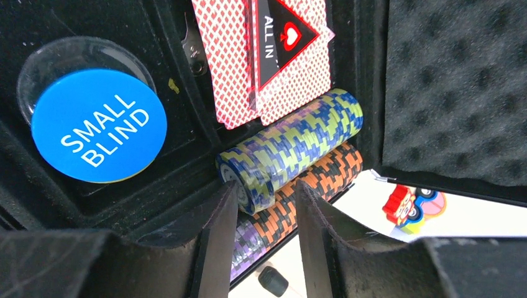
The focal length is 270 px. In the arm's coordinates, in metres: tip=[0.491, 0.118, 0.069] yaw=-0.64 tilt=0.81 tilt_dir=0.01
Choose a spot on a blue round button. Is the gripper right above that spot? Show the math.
Blue round button: at (99, 118)
Where the gripper would land: (256, 194)
Error right in the image ≈ -0.065 m
Error up in the image ≈ 0.051 m
Image right, in the arm's axes = (cos(yaw), sin(yaw)) = (cos(-0.64), sin(-0.64)) = (0.802, -0.597)
Image up, in the arm's axes = (-sin(yaw), cos(yaw)) = (0.597, 0.802)
Move = error right * image right + error up * image up = -0.065 * (0.802, -0.597) + 0.051 * (0.597, 0.802) = (-0.022, 0.080) m
Target = tip + move = (0.491, 0.118) + (-0.022, 0.080) = (0.469, 0.198) m
Length of the move = sqrt((-0.022)^2 + 0.080^2) = 0.083 m
Lined up (within 0.02 m)? 0.083 >= 0.02, so no
